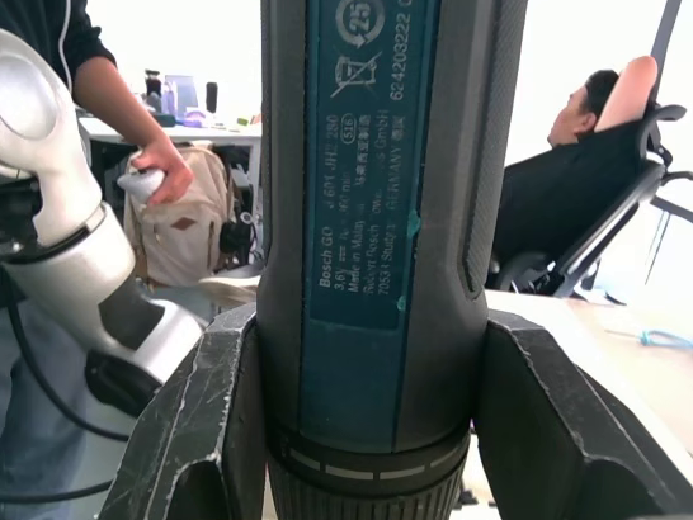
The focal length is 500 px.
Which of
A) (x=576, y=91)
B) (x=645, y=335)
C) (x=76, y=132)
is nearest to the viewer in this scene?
(x=76, y=132)

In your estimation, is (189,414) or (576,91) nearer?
(189,414)

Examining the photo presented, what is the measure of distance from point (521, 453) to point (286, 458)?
0.038 metres

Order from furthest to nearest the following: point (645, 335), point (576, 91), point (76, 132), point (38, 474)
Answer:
1. point (576, 91)
2. point (38, 474)
3. point (645, 335)
4. point (76, 132)

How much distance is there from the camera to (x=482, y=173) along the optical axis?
0.066 meters

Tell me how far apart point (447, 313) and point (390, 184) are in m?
0.021

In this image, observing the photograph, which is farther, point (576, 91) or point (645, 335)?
point (576, 91)

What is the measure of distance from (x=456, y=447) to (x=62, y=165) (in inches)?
10.28

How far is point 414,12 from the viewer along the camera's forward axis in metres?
0.059

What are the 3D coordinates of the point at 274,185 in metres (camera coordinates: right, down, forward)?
(-0.010, -0.010, 0.069)

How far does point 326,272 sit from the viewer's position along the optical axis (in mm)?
70

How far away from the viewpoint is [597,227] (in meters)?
1.100

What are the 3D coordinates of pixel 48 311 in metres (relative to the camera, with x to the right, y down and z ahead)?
(-0.180, 0.031, 0.296)

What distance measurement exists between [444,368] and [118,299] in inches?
10.84

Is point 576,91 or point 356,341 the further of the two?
point 576,91

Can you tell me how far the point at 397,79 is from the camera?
0.061m

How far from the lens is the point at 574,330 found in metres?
0.646

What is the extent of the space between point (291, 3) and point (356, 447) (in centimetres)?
6.5

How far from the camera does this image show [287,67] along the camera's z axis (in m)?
0.063

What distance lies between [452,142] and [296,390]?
0.144ft

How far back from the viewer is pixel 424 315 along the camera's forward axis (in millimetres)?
71

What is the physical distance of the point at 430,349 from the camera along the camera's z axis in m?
0.073

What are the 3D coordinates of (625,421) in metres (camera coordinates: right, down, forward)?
(0.034, 0.020, 0.062)
